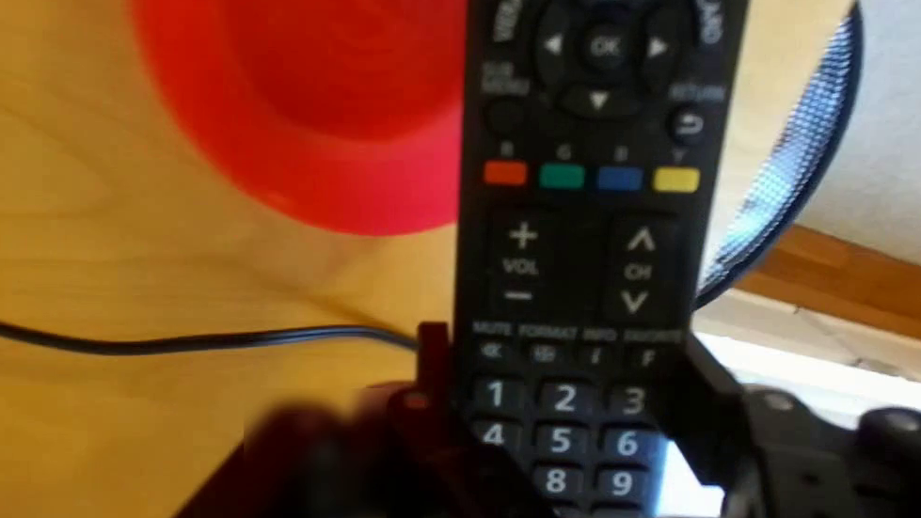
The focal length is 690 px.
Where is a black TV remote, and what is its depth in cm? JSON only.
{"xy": [604, 25], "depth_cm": 11.9}
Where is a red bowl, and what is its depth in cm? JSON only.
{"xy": [303, 39], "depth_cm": 21.1}
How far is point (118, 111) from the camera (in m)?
0.211
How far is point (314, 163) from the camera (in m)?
0.215
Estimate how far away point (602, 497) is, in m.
0.155
